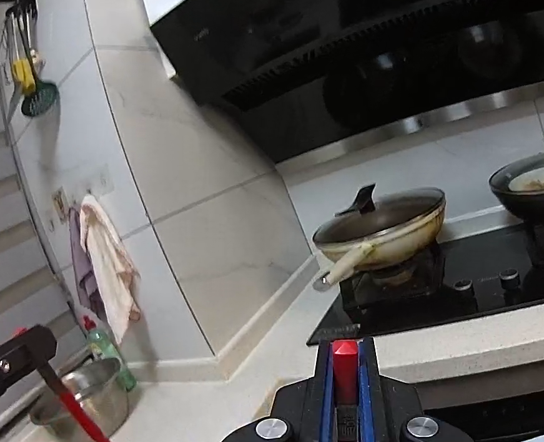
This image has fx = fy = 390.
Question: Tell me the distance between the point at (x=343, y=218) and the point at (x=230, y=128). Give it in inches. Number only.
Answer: 16.3

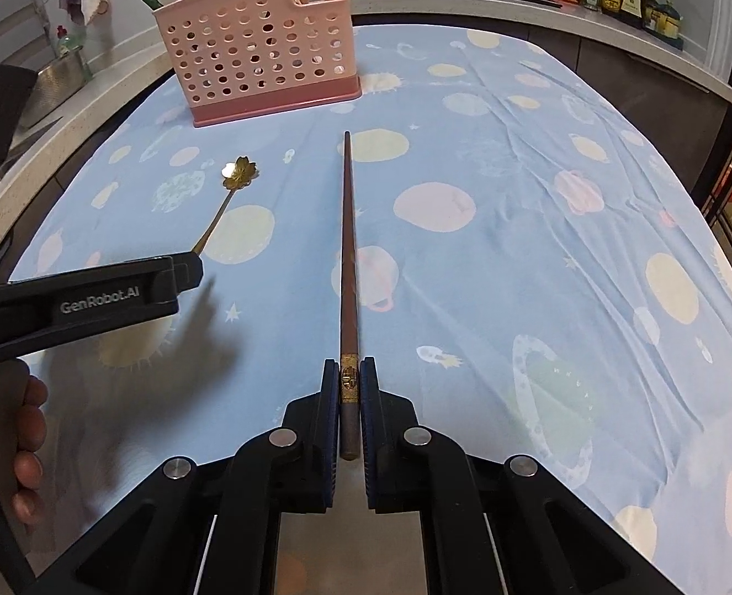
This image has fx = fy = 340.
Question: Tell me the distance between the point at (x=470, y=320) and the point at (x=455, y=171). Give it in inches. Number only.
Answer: 4.4

